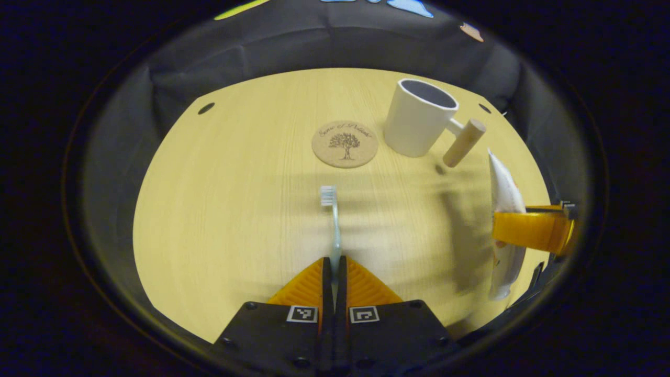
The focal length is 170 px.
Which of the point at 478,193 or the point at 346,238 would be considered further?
the point at 478,193

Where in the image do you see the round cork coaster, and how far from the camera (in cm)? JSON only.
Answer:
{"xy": [345, 143], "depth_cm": 20.9}

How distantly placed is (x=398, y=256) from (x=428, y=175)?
125 millimetres

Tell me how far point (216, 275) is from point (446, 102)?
377 mm

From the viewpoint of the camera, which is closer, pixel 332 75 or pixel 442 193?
pixel 442 193

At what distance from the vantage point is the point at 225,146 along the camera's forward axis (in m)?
0.215

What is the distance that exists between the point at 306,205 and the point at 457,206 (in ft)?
0.629

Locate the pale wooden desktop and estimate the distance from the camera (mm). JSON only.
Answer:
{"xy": [225, 209], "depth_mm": 170}

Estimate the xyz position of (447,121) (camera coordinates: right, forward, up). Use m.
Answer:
(0.129, 0.143, 0.089)

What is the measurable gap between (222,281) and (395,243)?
8.01 inches

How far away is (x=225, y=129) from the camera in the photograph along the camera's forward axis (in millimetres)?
234

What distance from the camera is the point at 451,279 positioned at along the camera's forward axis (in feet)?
0.441

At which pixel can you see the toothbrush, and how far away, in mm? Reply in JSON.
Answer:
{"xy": [337, 242], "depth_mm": 144}

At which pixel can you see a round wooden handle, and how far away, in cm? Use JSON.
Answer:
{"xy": [463, 142], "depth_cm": 13.6}

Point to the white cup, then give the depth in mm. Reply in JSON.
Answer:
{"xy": [418, 118], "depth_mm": 148}

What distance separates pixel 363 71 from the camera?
1.133 ft

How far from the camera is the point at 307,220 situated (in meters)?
0.169

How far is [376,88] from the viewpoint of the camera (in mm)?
294

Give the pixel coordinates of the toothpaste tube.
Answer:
[505, 199]

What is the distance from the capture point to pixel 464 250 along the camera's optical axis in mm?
149

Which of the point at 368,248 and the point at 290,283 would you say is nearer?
the point at 290,283

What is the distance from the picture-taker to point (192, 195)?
17.7 centimetres

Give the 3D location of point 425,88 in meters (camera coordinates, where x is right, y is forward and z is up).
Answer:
(0.124, 0.161, 0.158)
